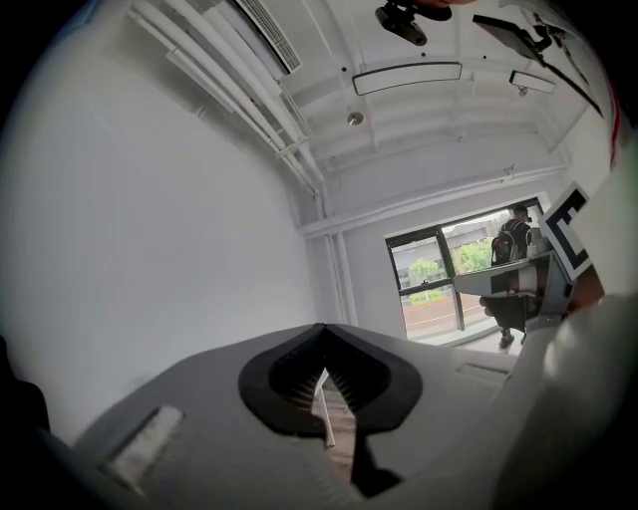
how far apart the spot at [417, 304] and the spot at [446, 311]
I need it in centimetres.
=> The estimated distance from the spot at [446, 311] to the spot at [417, 304] is 49 cm.
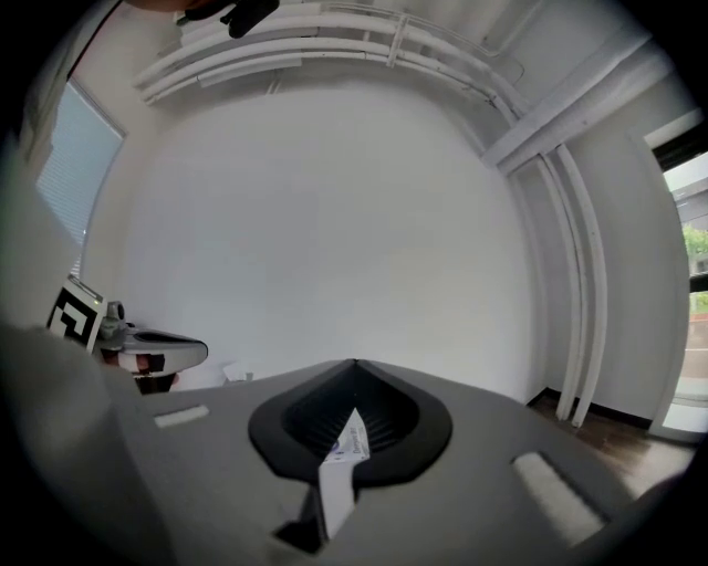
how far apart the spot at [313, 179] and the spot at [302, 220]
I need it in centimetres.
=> The estimated distance from the spot at [302, 220] to the spot at [313, 179] is 22 cm.
